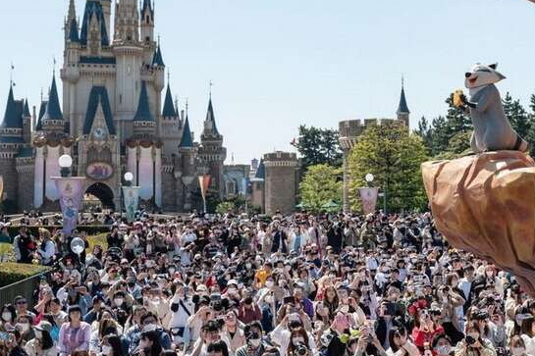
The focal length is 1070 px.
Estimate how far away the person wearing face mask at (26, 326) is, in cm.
1389.1
